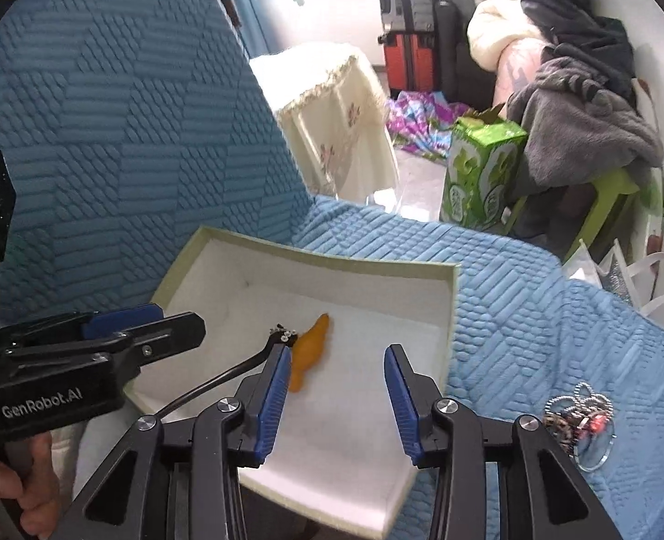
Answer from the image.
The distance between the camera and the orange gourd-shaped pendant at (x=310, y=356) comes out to 0.260 meters.
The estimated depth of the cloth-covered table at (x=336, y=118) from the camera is 0.479 meters.
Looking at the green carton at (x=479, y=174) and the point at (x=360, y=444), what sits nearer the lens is the point at (x=360, y=444).
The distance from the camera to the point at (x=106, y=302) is 0.177 meters.
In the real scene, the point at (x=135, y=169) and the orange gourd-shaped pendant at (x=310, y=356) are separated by 0.231 meters, point to point.
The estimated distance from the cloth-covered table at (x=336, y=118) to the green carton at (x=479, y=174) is 0.351 meters.
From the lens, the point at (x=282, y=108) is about 0.349 meters away.
